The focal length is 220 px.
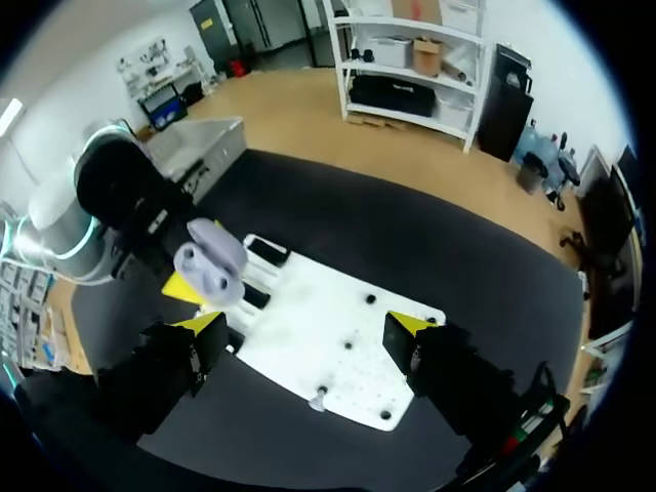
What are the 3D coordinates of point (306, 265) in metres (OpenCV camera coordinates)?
(-0.010, 0.034, 0.282)

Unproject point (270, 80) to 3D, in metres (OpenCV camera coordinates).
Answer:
(-0.695, -2.497, 2.679)

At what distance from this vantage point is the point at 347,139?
1.582 meters

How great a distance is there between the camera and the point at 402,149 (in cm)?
145.6

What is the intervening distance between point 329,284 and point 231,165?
343 millimetres

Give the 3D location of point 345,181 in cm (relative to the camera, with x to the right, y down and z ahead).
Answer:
(5.3, -9.8, 35.7)

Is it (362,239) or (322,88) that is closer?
(362,239)

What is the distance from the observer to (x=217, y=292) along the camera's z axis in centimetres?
12.1

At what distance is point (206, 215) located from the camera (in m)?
0.369

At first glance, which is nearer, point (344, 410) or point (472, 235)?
point (344, 410)

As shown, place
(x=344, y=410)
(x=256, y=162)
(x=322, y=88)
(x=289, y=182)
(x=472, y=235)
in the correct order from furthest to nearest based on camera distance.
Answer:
(x=322, y=88)
(x=256, y=162)
(x=289, y=182)
(x=472, y=235)
(x=344, y=410)

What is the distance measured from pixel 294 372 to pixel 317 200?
0.831 feet

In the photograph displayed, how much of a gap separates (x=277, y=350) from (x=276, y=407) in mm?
77

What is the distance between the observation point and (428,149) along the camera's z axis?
142.6 cm

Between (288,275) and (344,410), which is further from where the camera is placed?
(288,275)

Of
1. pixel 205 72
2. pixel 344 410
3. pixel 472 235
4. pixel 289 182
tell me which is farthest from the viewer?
pixel 205 72

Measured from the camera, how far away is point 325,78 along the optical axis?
2.394 meters

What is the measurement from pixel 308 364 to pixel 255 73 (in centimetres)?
456.4

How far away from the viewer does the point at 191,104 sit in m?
2.903

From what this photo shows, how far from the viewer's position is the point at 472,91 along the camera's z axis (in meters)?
0.927

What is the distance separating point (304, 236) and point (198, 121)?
45.4 cm

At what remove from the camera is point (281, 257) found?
274 mm

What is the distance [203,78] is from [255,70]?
3.390 feet
